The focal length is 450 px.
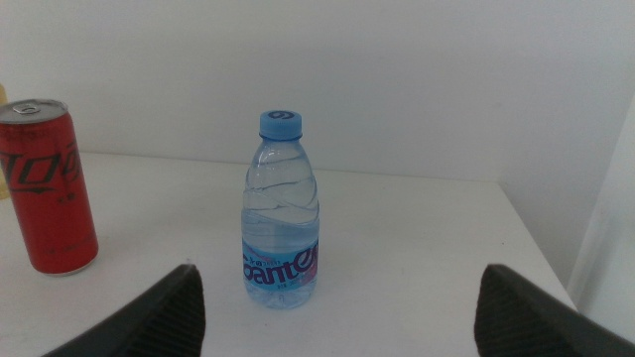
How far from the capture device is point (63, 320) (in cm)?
35.4

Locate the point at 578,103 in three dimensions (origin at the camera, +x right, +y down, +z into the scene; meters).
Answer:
(0.334, -0.095, 0.576)

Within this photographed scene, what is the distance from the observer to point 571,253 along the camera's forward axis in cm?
67.4

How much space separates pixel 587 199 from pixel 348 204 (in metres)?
0.348

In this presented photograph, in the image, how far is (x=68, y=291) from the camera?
0.387m

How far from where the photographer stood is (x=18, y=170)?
1.166ft

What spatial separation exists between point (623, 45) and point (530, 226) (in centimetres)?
26.8

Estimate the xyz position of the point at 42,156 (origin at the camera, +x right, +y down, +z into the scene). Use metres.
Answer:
(-0.217, -0.017, 0.356)

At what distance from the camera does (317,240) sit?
37.3 centimetres

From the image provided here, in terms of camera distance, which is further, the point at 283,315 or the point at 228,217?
the point at 228,217

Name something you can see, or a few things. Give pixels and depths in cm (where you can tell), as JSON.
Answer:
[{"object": "water bottle", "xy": [280, 212]}, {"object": "can", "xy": [46, 188], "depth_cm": 36.8}]

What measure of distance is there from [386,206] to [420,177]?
0.115m

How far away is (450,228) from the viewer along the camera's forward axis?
52.2cm

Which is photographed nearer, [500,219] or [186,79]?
[500,219]

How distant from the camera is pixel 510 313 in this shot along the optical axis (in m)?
0.099

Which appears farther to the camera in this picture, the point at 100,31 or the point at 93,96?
the point at 93,96

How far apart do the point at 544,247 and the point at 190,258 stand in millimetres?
520

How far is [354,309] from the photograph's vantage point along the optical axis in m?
0.385
